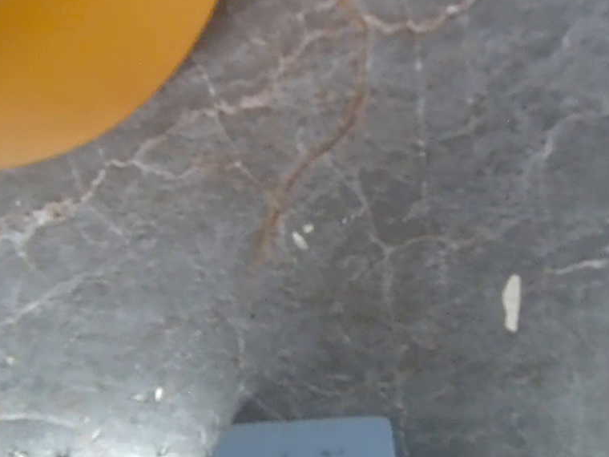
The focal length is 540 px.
- What's the depth to the spot at pixel (461, 278)?
- Approximately 3.5 in.
- Work out how far the spot at pixel (143, 233) is from the camera's viewpoint.
- That's 3.7 in.
- I'd like the distance from the camera to the spot at pixel (498, 71).
- 3.3 in or so.
- Tell me how far into the scene the spot at pixel (506, 330) sits, measured from the camera.
- 3.5 in, roughly.
- What distance separates the spot at pixel (381, 48) from the camera?
- I'd estimate 3.4 in.
